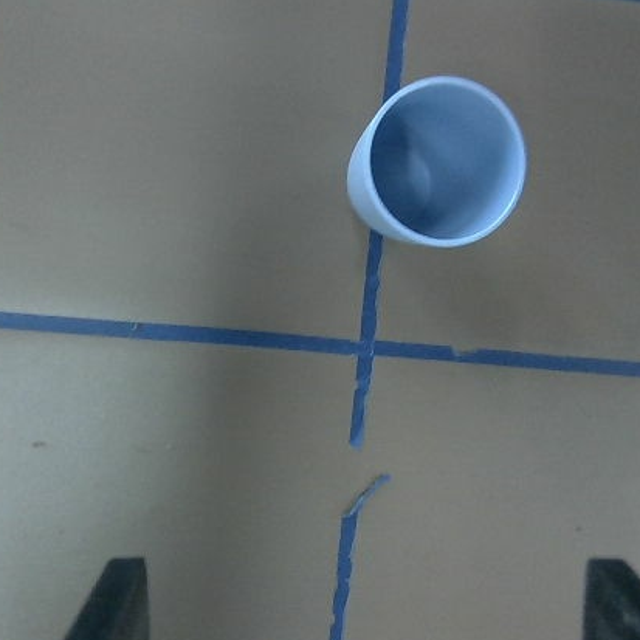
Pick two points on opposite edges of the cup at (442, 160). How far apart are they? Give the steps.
Real span ≈ 8.3 cm
Edge pixels: (357, 145), (523, 176)
Apparent span = √((523 − 357)² + (176 − 145)²) = 169 px
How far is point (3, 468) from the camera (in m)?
0.429
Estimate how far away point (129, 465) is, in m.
0.437
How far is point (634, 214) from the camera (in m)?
0.460
